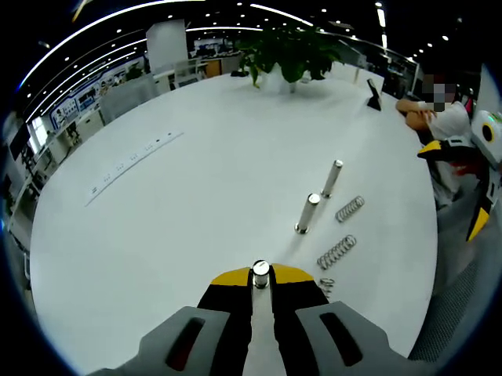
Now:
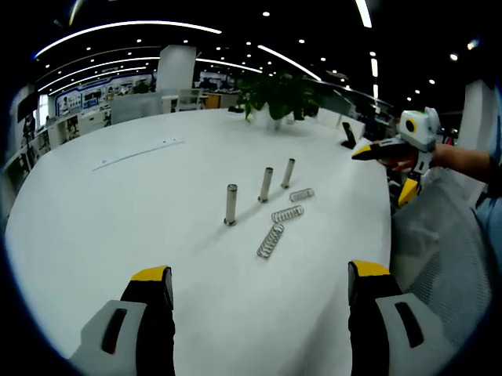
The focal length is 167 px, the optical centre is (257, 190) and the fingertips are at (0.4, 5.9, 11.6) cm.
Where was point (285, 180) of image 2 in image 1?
[326, 187]
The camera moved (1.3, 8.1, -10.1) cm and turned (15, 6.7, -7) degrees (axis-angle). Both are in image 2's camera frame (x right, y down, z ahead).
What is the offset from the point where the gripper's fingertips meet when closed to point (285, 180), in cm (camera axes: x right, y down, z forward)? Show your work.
In image 1: (326, 187)
Lens distortion: small
With the camera's turn undone = (326, 187) rotated by (-15, -6.7, 7) degrees = (303, 238)
Disparity in y = 238 − 180 = 58 px
Pixels from centre = 238 − 190 = 48 px
Depth = (focal length × move down − pixels from centre × move ahead) / disparity = (167 × 8.1 − 48 × (-10.1)) / 58 = (1352.7 − (-484.8)) / 58 = 1837.5 / 58 = 31.7 cm
Right of the camera = (x − centre x) × depth / focal length = (285 − 257) × 31.7 / 167 = 5.3 cm
Down from the camera = (y − centre y) × depth / focal length = (180 − 190) × 31.7 / 167 = -1.9 cm
Offset = (right, down, depth) − fingertips = (5.3, -1.9, 31.7) − (0.4, 5.9, 11.6) = (4.9, -7.8, 20.1) cm
Between the fingers? no
